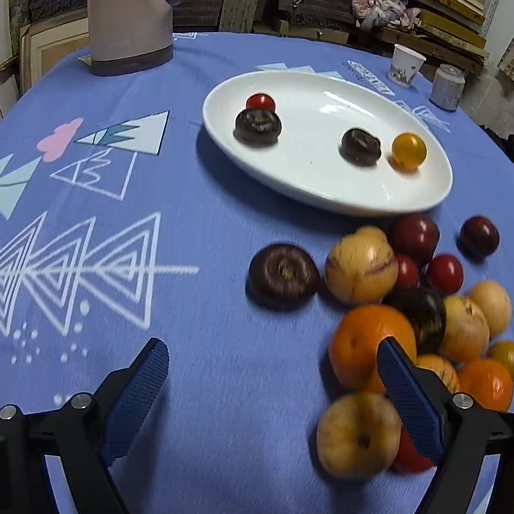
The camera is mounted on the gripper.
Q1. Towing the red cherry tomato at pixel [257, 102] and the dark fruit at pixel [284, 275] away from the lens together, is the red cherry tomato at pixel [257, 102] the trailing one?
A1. no

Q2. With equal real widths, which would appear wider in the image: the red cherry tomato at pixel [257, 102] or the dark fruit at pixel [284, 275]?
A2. the dark fruit

